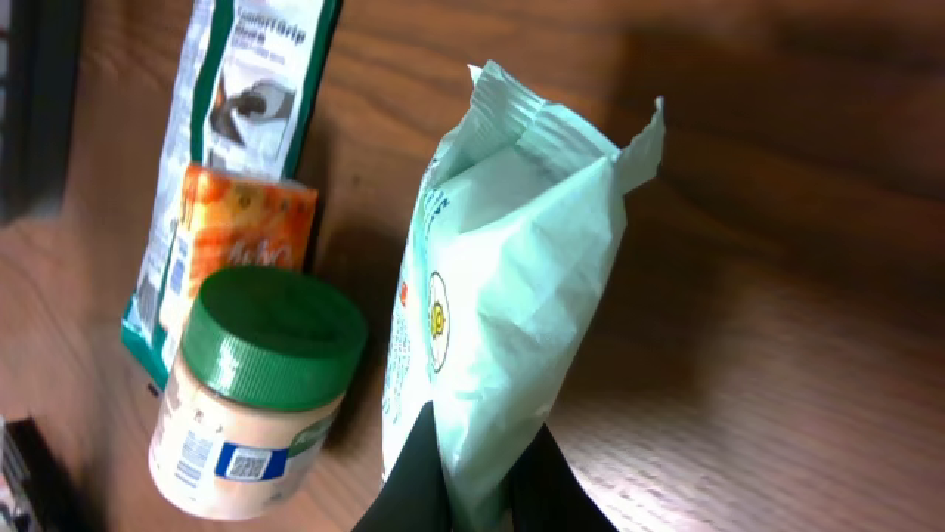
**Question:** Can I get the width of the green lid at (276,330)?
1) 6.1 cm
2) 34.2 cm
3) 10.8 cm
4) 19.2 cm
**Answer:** 1

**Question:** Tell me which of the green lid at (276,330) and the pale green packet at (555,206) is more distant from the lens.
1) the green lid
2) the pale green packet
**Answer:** 1

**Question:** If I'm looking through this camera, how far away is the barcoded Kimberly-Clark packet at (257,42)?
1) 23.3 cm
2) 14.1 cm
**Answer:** 1

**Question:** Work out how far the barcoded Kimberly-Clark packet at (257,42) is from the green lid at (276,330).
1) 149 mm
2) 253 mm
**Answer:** 1

